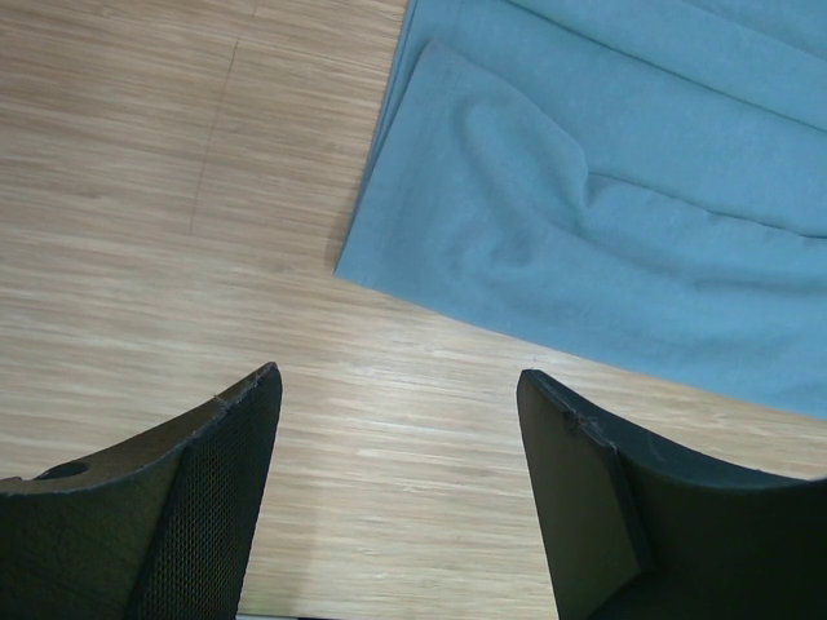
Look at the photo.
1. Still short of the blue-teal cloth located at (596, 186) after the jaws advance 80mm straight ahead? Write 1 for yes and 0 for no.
1
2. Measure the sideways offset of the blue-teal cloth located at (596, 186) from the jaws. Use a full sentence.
With respect to the gripper tips, the lateral displacement of the blue-teal cloth located at (596, 186) is 109mm right.
